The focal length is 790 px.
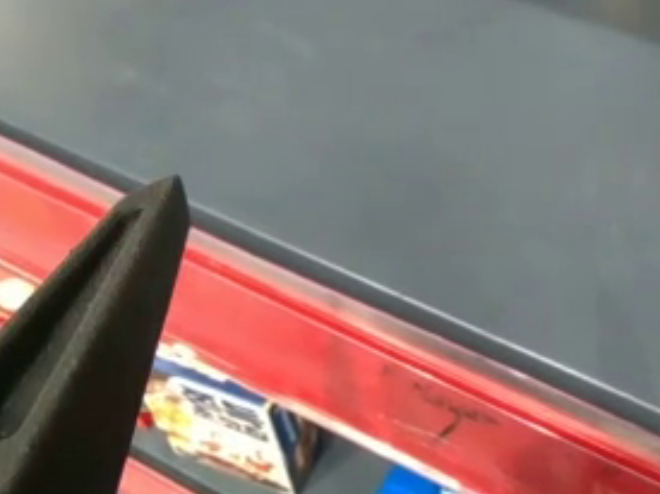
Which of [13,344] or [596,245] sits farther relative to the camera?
[596,245]

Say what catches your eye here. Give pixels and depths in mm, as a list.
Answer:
- shelf (466, 111): 278 mm

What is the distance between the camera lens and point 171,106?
29.3 centimetres

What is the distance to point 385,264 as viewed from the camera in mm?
243

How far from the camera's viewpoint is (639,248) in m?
0.236

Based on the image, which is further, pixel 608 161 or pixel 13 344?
pixel 608 161

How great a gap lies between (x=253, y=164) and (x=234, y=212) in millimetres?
21

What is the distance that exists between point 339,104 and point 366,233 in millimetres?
59

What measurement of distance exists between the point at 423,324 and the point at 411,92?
10.2cm

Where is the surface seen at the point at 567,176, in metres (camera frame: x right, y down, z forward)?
(0.080, -0.024, 0.256)

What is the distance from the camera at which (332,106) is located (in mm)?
285

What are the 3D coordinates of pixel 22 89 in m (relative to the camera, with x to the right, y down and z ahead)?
(-0.112, -0.058, 0.306)

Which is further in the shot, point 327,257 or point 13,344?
point 327,257

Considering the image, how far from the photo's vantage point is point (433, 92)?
286 millimetres

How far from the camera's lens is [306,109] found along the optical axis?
286 mm

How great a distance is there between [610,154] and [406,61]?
0.282 feet

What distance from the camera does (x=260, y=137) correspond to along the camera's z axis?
0.915ft

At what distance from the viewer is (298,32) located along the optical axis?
0.311 m
